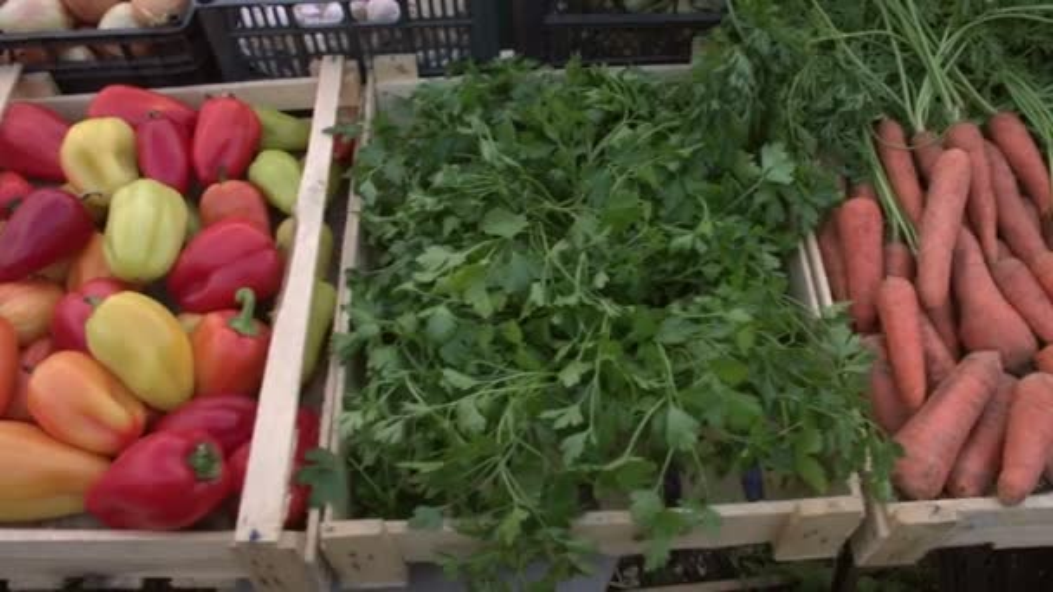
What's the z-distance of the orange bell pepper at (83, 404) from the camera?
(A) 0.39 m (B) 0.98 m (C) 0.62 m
B
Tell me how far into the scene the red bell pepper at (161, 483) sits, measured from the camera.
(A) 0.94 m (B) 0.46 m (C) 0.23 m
A
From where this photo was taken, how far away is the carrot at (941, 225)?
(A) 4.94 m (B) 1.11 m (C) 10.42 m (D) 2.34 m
B
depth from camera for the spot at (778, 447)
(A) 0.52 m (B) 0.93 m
B
